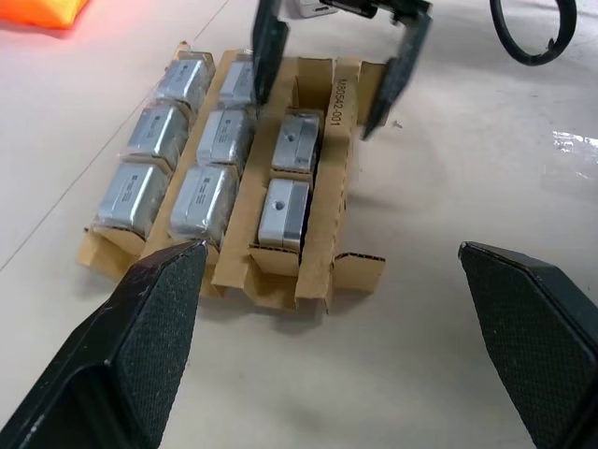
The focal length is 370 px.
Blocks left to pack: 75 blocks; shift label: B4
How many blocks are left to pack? 75 blocks
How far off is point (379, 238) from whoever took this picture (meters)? ~0.230 meters
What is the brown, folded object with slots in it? It is a cardboard divider tray.
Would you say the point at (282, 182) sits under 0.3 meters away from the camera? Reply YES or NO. YES
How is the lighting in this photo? Bright and fairly even
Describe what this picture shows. Silver metallic blocks sit in rows in a cardboard holder on a pale surface, with dark gripper fingers at the bottom corners and another gripper reaching in from the top.
